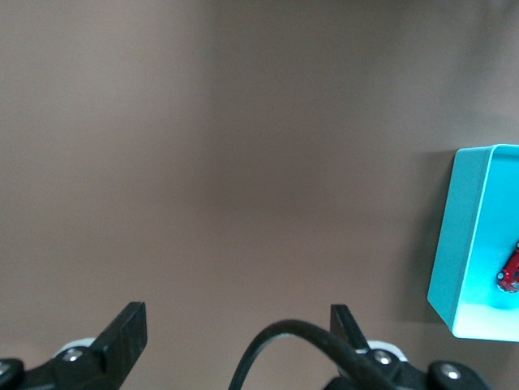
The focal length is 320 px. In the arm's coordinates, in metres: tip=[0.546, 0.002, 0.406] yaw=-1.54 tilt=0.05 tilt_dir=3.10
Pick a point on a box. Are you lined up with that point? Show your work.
Box: at (470, 244)
Where the gripper would land: (253, 198)
Offset right in the image ≈ 0.312 m
Offset up in the image ≈ -0.059 m
Image right, in the arm's axes = (cos(yaw), sin(yaw)) = (cos(-1.54), sin(-1.54)) = (0.031, -1.000)
Image up, in the arm's axes = (-sin(yaw), cos(yaw)) = (1.000, 0.031)
Move = offset right · image right + offset up · image up = 0.312 · (0.031, -1.000) + (-0.059) · (1.000, 0.031) = (-0.049, -0.314) m
New position = tip + move = (0.546, 0.002) + (-0.049, -0.314) = (0.497, -0.312) m
Distance to move = √((-0.049)² + (-0.314)²) = 0.318 m
Lined up (within 0.02 m)? 0.318 ≥ 0.02, so no
